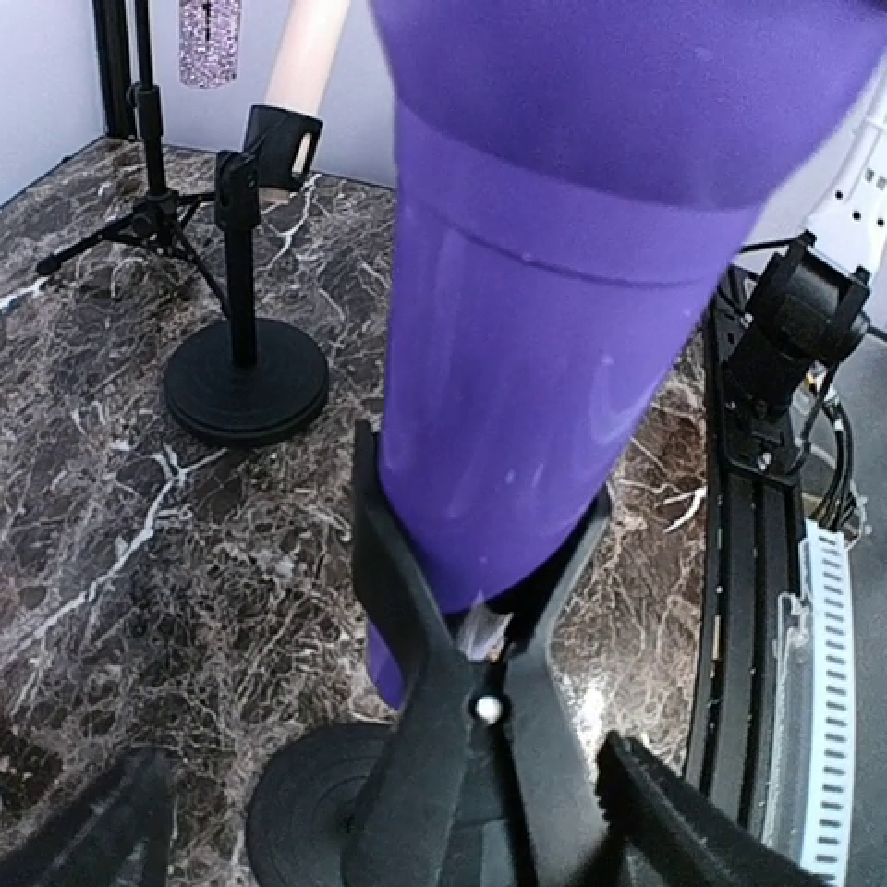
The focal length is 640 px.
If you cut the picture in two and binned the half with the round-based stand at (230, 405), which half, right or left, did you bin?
left

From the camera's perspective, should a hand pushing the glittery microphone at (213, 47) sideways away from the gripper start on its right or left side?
right

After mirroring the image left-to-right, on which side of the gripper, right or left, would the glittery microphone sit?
right

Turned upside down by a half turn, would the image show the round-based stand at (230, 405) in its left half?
no

